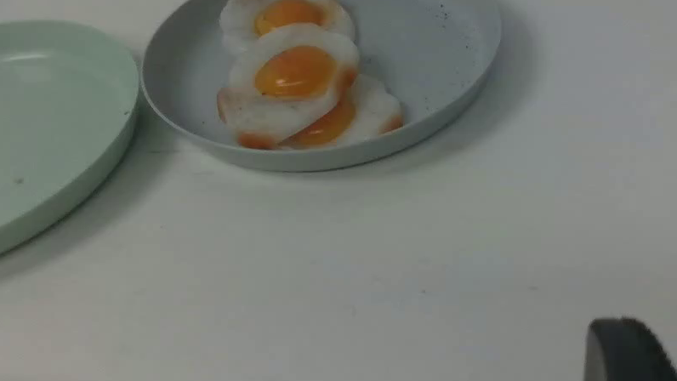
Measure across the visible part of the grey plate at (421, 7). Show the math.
True size ~ 18.2 cm
Edge pixels: (144, 93), (500, 28)
Size in the image = sqrt((500 - 144)**2 + (93 - 28)**2) = 362 px
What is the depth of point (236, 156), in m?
0.35
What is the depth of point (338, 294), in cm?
29.9
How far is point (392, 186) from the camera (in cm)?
34.0
